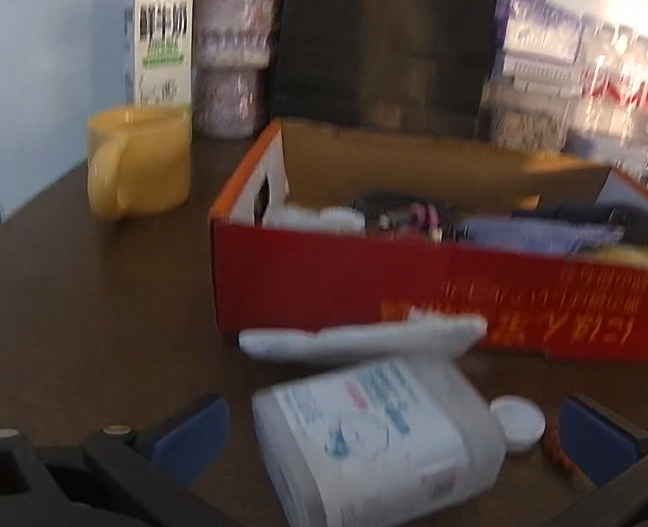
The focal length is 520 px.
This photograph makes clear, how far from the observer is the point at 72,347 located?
274 millimetres

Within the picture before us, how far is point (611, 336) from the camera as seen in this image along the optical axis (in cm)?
27.0

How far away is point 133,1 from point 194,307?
40.0cm

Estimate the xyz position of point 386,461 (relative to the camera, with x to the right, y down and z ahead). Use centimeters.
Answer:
(2.0, 6.8, 16.8)

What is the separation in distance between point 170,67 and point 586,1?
58.0 centimetres

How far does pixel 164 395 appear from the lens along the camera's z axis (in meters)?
0.249

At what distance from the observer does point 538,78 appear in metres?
0.548

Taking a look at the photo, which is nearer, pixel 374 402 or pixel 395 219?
pixel 374 402

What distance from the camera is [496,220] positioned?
1.273 ft

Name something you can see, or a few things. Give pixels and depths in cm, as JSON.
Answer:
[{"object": "milk carton", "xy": [160, 31], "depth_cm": 53.6}, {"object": "red cardboard box", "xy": [468, 287], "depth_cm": 25.7}, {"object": "brown table", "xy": [52, 336], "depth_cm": 28.2}, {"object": "white plastic bottle", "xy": [361, 467], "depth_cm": 16.6}, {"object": "yellow mug", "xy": [139, 163], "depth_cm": 40.6}, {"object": "white cloth", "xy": [364, 339], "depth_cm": 21.0}]

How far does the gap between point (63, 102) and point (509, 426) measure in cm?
81.9

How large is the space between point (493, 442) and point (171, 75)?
0.546 meters

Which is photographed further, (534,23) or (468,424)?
(534,23)

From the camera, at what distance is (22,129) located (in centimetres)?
77.8

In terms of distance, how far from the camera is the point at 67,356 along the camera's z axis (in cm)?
26.7

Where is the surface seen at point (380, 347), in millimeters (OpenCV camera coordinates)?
(23, 35, 211)

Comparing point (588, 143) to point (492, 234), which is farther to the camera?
point (588, 143)

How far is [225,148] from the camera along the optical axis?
616 mm
